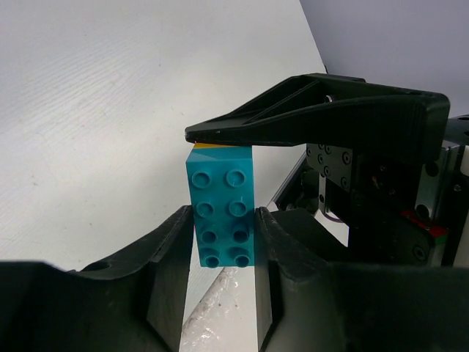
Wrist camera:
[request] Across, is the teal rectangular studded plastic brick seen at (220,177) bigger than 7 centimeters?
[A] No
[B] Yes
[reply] A
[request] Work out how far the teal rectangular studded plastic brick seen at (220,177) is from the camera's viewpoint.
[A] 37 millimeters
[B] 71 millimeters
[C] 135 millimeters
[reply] C
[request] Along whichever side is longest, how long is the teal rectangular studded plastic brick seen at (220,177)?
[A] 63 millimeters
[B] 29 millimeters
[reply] A
